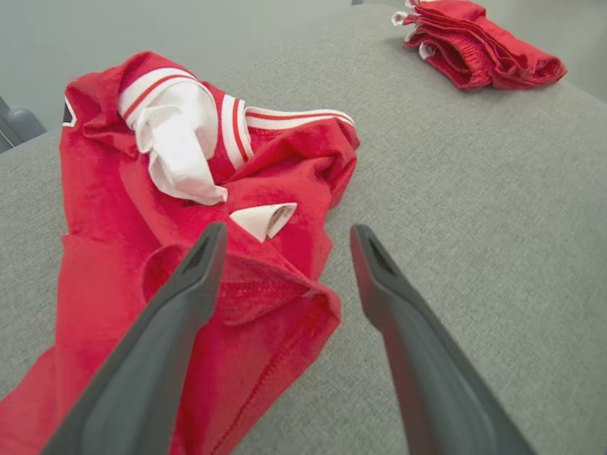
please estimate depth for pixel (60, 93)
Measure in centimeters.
50.3 centimeters
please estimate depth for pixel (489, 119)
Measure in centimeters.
31.7 centimeters
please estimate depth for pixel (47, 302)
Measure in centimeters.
17.8 centimeters
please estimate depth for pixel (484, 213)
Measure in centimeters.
25.1 centimeters
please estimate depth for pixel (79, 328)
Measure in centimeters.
13.6 centimeters
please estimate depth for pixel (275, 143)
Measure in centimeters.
19.1 centimeters
